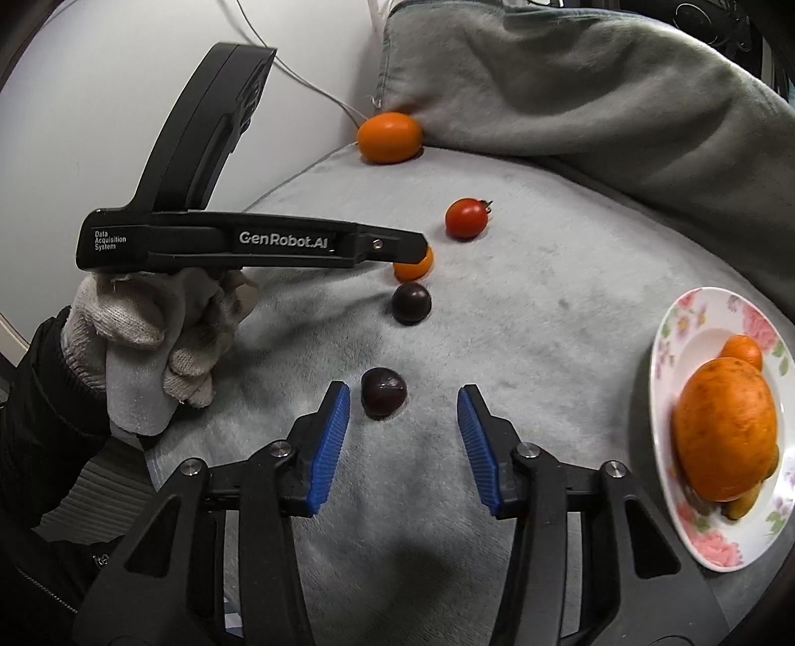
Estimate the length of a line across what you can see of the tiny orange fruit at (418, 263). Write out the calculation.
Physical size: about 2.9 cm
Endpoints: (395, 276), (433, 256)
Size in pixels = sqrt((433 - 395)^2 + (276 - 256)^2) = 43 px
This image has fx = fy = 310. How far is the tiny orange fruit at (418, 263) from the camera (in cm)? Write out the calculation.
Distance from the camera = focal length * physical size / size in pixels = 310 * 2.9 / 43 = 20.9 cm
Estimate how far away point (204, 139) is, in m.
0.086
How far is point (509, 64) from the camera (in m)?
0.219
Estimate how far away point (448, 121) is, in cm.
30.7
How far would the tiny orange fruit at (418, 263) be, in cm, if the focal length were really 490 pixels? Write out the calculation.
Distance from the camera = focal length * physical size / size in pixels = 490 * 2.9 / 43 = 33.0 cm
